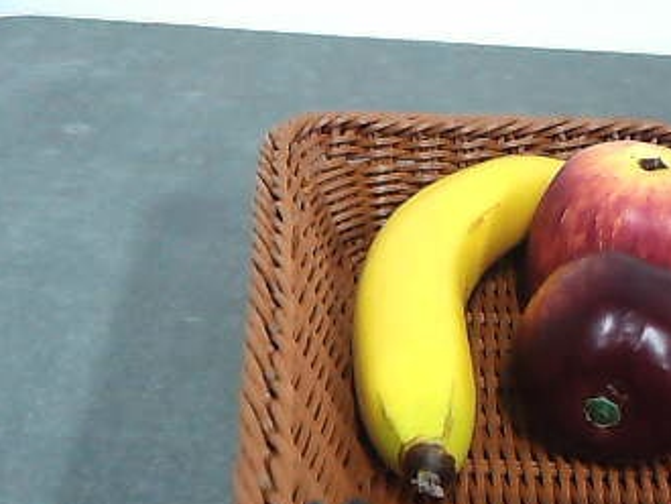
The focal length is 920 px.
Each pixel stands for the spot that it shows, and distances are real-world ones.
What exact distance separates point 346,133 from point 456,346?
0.14 m

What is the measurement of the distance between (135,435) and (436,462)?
0.11 m

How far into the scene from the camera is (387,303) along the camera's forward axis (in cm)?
29.5

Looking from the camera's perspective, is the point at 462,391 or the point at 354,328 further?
the point at 354,328

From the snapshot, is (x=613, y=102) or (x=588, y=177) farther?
(x=613, y=102)

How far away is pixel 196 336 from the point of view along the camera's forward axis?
0.35 m

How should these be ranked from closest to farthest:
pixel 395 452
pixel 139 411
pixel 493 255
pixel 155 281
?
pixel 395 452, pixel 139 411, pixel 493 255, pixel 155 281

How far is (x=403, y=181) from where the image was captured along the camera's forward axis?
0.39 meters

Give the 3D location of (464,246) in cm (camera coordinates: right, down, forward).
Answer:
(4.6, -0.2, 33.2)

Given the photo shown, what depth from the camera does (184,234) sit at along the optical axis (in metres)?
0.42

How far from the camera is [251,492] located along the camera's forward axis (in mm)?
202

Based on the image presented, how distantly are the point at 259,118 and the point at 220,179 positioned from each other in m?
0.09

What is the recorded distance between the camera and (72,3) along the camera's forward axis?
27.27 inches

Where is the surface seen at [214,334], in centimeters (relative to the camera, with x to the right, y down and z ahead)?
(-4.7, 3.2, 35.5)

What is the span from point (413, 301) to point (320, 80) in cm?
35.1

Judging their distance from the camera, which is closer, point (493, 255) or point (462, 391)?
point (462, 391)

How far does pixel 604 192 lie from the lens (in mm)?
322

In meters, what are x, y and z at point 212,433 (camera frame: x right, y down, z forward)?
(-0.041, 0.061, 0.305)

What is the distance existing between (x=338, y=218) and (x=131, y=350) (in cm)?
10.0

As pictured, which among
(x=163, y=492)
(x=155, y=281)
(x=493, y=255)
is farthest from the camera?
(x=155, y=281)

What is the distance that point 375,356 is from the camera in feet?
0.91

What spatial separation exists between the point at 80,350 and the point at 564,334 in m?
0.18

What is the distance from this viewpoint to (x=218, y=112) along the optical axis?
0.56 metres
